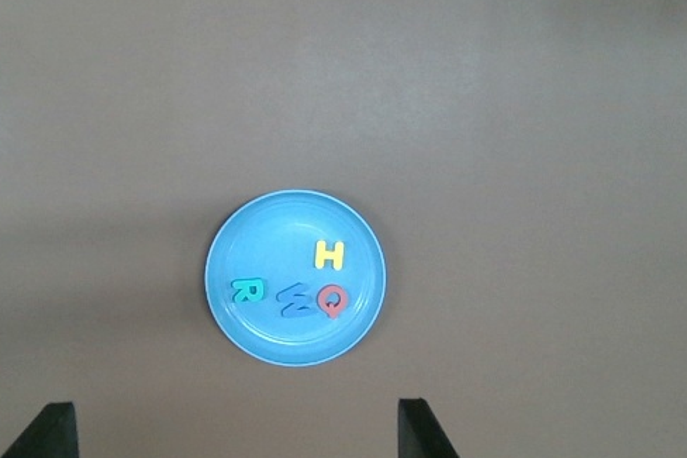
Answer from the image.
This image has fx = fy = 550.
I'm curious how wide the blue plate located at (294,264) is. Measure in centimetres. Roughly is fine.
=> 20 cm.
